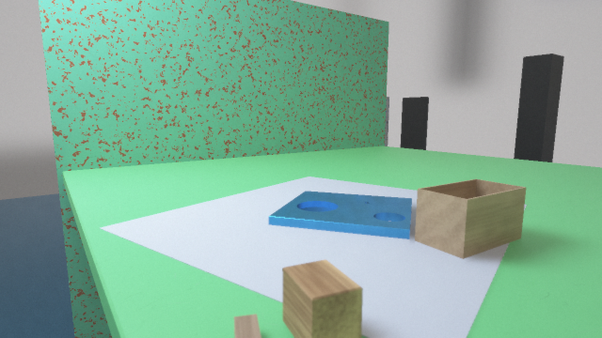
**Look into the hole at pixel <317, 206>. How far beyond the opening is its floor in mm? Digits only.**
8

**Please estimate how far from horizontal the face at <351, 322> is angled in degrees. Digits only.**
90

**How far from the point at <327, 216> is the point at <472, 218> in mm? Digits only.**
155

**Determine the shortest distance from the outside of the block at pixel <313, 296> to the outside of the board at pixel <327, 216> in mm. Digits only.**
157

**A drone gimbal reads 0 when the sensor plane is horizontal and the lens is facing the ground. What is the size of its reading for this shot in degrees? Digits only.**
81

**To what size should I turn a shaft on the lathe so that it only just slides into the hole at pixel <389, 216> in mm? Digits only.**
36

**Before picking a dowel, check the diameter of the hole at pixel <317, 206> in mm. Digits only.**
53

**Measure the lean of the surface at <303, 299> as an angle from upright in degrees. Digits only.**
0

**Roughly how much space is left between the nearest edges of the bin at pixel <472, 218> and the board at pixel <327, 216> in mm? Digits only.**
6

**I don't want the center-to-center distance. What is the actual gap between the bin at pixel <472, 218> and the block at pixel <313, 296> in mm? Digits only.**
153

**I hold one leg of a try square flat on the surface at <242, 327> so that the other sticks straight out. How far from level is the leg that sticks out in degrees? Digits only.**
90

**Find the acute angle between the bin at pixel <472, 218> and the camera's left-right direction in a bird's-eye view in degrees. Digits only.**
32

